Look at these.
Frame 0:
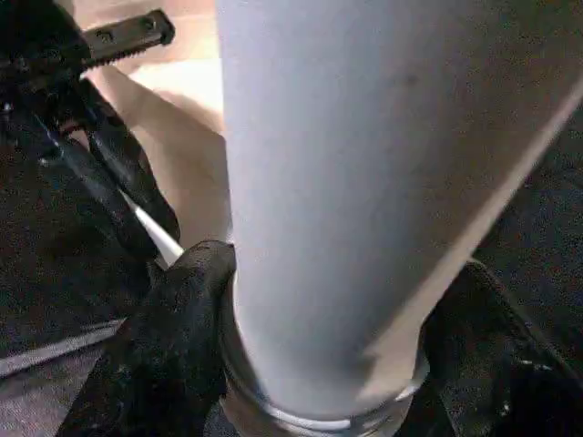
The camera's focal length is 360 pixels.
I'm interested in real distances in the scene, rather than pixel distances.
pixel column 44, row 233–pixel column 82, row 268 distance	0.039 metres
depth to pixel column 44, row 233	0.209 metres
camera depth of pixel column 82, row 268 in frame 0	0.195 metres
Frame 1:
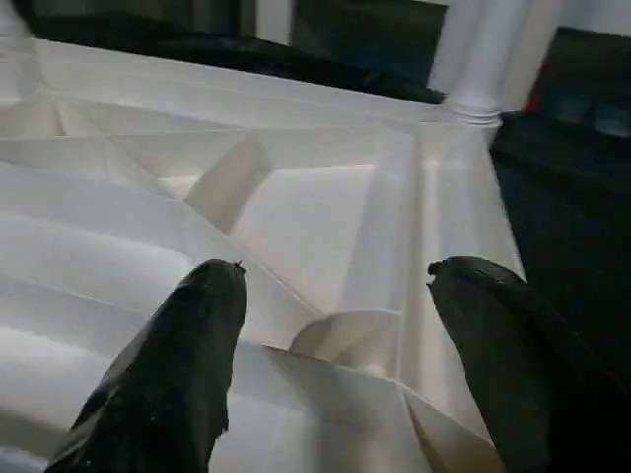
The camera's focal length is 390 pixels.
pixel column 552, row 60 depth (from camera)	0.545 metres
